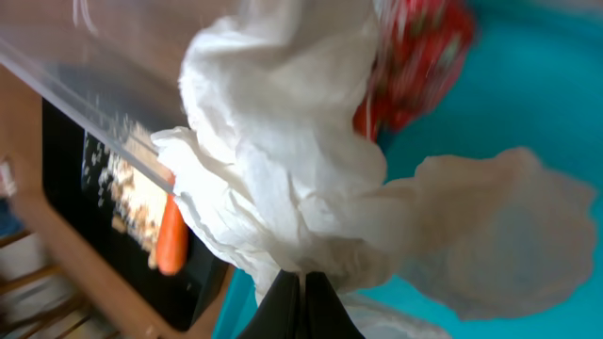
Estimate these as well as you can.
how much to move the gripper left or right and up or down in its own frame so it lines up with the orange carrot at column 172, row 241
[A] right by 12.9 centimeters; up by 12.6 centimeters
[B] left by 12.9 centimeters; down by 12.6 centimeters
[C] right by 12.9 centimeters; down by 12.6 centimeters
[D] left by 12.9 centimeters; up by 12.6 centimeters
B
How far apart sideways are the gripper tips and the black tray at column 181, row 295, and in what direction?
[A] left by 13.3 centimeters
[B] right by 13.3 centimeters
A
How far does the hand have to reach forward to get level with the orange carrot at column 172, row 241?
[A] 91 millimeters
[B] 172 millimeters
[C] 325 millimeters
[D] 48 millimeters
B
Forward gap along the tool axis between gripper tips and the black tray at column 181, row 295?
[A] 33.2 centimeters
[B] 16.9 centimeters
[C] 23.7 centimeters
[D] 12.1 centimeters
B
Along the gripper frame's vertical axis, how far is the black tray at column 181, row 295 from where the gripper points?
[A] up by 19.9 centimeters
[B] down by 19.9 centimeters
B
